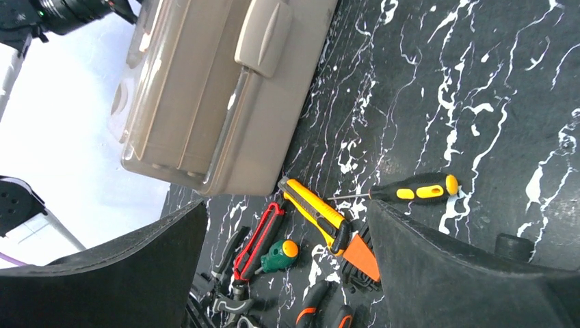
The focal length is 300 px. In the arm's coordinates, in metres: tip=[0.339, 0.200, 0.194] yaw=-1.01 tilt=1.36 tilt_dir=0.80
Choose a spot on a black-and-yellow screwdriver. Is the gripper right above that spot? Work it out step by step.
Black-and-yellow screwdriver: at (429, 187)
Where the gripper would land: (439, 237)
Gap right in the image ≈ 0.011 m (measured parallel to the ground, though from here the point appears left of the landing spot)
Gap up in the image ≈ 0.039 m
Image right, in the arm's axes = (cos(yaw), sin(yaw)) = (cos(-1.01), sin(-1.01)) = (0.532, -0.847)
Image up, in the arm's axes = (-sin(yaw), cos(yaw)) = (0.847, 0.532)
Move = gap right × image right + gap up × image up = 0.011 × (0.532, -0.847) + 0.039 × (0.847, 0.532) = (0.039, 0.011) m
New position = tip + move = (0.339, 0.200) + (0.039, 0.011) = (0.378, 0.211) m
Distance to move = √(0.039² + 0.011²) = 0.041 m
Lined up (within 0.02 m)? 0.041 ≥ 0.02, so no
